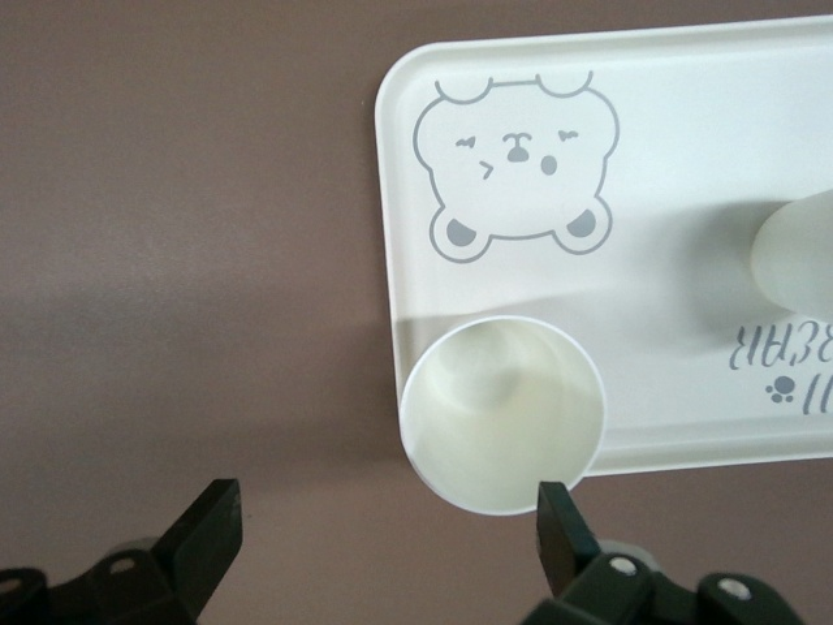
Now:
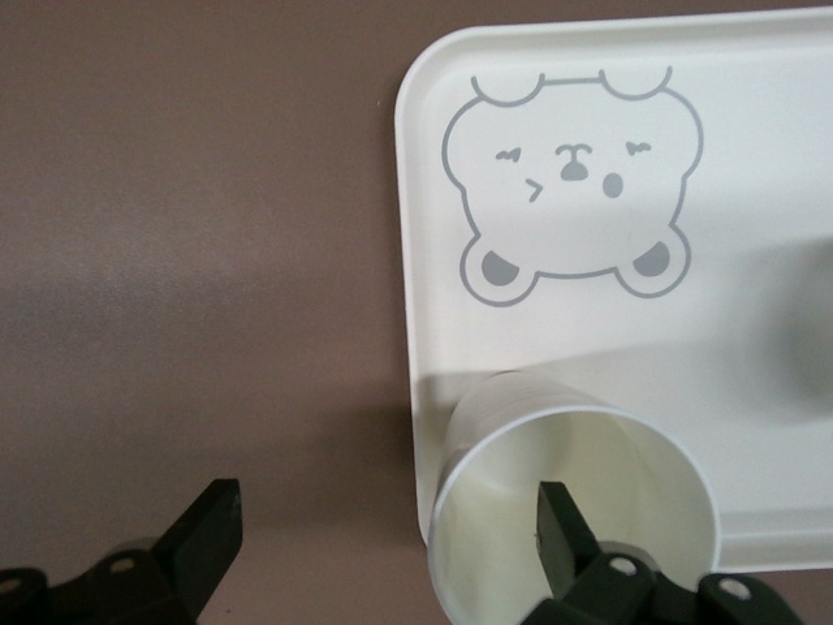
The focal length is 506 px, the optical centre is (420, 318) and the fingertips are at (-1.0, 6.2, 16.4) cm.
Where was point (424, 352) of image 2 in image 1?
[402, 300]
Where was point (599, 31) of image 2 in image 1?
[534, 44]
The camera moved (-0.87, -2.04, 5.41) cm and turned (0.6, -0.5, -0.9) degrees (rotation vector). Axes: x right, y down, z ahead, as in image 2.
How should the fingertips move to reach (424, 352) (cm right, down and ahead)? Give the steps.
In image 1: (402, 300)
Lens distortion: small
Corrected for the turn = (402, 300) rotated by (-0.6, 0.5, 0.9) degrees = (407, 305)
Shift in y = 305 − 352 = -47 px
Pixels from centre = 305 − 318 = -13 px
Depth = (focal length × move down − pixels from centre × move ahead) ÷ shift = (506 × (-2.04) − (-13) × 5.41) ÷ (-47) = (-1032.24 − (-70.33)) ÷ (-47) = -961.91 ÷ (-47) = 20.5 cm
Right of the camera = (x − centre x) × depth ÷ focal length = (424 − 420) × 20.5 ÷ 506 = 0.2 cm
Down from the camera = (y − centre y) × depth ÷ focal length = (352 − 318) × 20.5 ÷ 506 = 1.4 cm
Offset = (right, down, depth) − fingertips = (0.2, 1.4, 20.5) − (-1.0, 6.2, 16.4) = (1.2, -4.8, 4.1) cm
Between the fingers? no
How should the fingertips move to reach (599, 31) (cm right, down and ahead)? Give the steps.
In image 1: (534, 44)
Lens distortion: small
Corrected for the turn = (534, 44) rotated by (-0.6, 0.5, 0.9) degrees = (542, 52)
Shift in x = 542 − 599 = -57 px
Pixels from centre = 542 − 420 = 122 px
Depth = (focal length × move right − pixels from centre × move ahead) ÷ shift = (506 × (-0.87) − 122 × 5.41) ÷ (-57) = (-440.22 − 660.02) ÷ (-57) = -1100.24 ÷ (-57) = 19.3 cm
Right of the camera = (x − centre x) × depth ÷ focal length = (599 − 420) × 19.3 ÷ 506 = 6.8 cm
Down from the camera = (y − centre y) × depth ÷ focal length = (31 − 318) × 19.3 ÷ 506 = -10.9 cm
Offset = (right, down, depth) − fingertips = (6.8, -10.9, 19.3) − (-1.0, 6.2, 16.4) = (7.8, -17.1, 2.9) cm
Between the fingers? no
